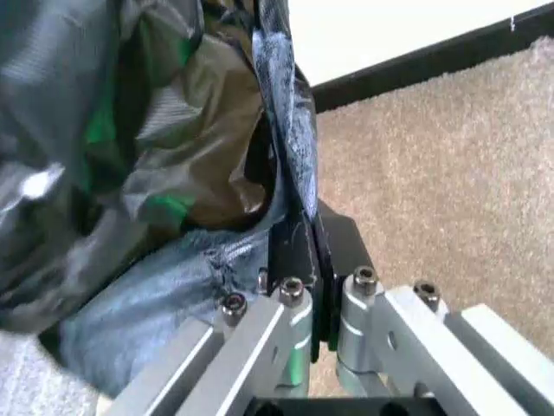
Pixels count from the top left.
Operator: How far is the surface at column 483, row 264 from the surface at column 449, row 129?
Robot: Approximately 17.5cm
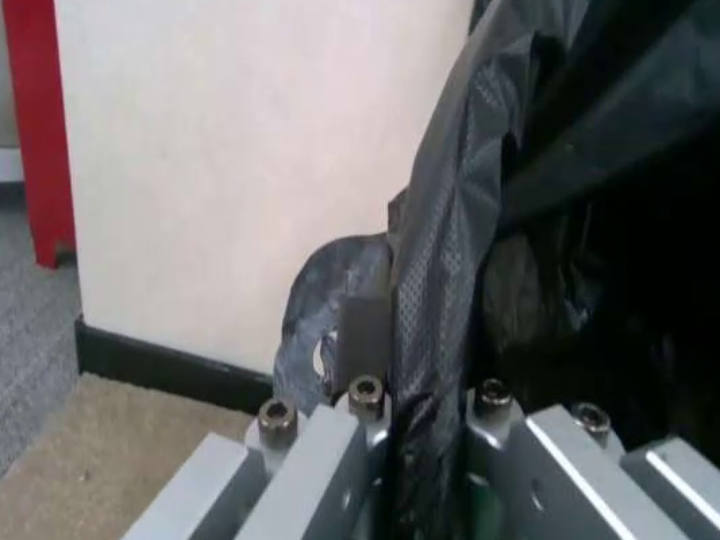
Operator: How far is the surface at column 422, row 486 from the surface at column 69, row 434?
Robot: Approximately 57.0cm
